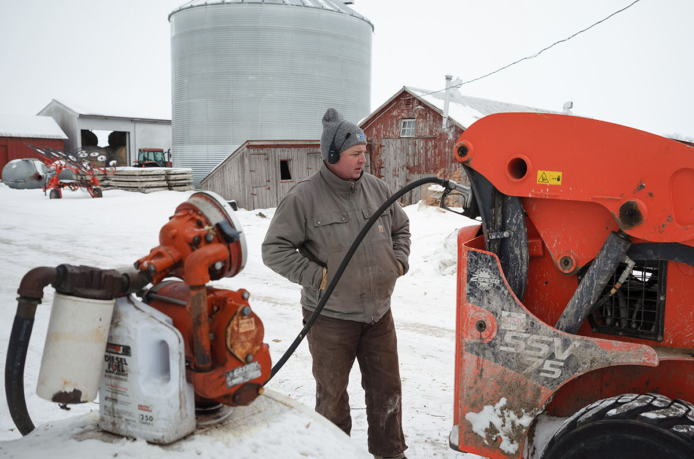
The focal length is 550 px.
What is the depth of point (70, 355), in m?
1.677
